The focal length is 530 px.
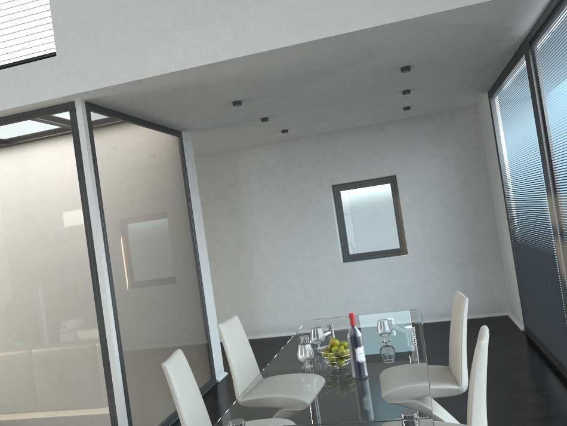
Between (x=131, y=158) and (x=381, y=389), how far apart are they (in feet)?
9.92

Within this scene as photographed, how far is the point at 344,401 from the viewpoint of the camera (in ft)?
7.88

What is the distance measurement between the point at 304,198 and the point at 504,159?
2.72 meters

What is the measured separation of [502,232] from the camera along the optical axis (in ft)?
20.9

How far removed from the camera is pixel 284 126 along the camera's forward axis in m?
6.29

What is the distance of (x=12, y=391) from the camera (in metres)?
4.12

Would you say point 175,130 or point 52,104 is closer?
point 52,104

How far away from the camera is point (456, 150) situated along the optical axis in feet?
22.6

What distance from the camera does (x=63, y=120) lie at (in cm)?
398

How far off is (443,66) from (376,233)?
3252 millimetres

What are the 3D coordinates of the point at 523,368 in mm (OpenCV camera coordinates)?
(2122, 1370, 4691)

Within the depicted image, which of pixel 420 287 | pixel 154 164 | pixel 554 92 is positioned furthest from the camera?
pixel 420 287

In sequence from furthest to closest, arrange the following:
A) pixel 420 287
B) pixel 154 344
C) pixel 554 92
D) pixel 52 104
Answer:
pixel 420 287 > pixel 154 344 > pixel 52 104 > pixel 554 92

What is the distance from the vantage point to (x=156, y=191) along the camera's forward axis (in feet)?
16.2

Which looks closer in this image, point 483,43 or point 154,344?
point 483,43

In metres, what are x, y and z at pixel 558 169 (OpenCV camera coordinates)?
(1.90, -0.30, 3.65)

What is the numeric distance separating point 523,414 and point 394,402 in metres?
1.97

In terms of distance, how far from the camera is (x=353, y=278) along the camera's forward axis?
7.24 metres

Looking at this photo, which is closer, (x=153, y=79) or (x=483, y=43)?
(x=153, y=79)

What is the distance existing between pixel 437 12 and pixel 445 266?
4381 millimetres

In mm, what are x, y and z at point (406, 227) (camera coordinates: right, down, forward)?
(1643, 198, 7059)

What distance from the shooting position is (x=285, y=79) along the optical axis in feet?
13.8

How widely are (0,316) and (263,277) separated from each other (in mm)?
3904
